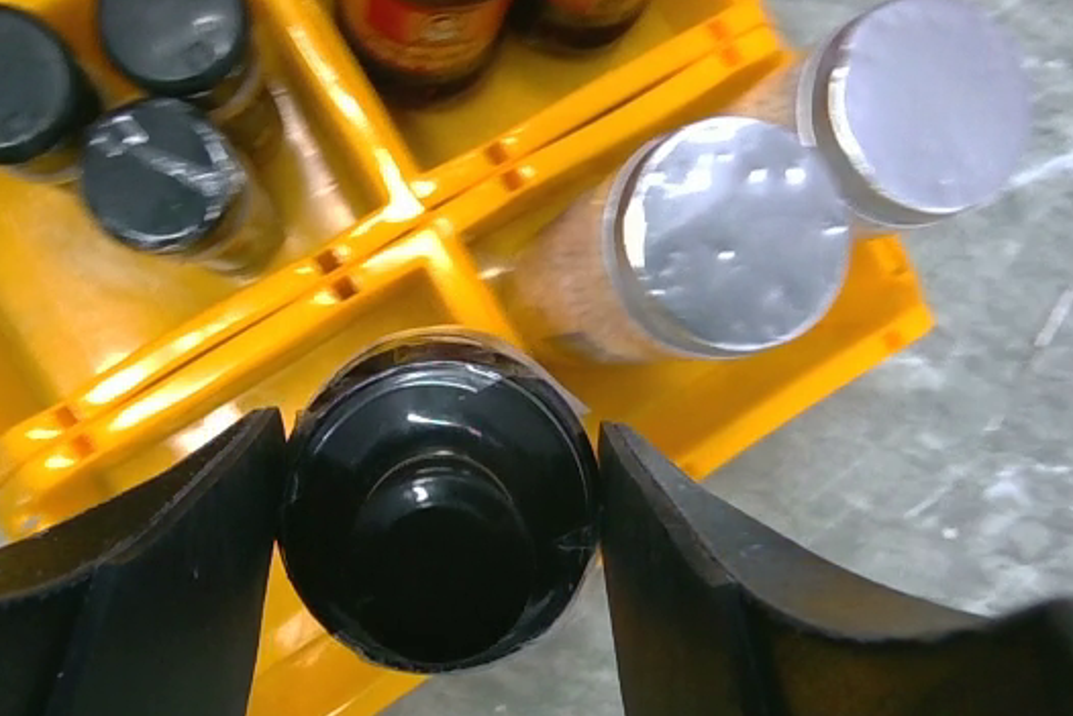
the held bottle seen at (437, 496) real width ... 5.2 centimeters
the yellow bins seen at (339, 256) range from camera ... 24.2 centimeters
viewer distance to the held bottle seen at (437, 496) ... 11.7 centimeters
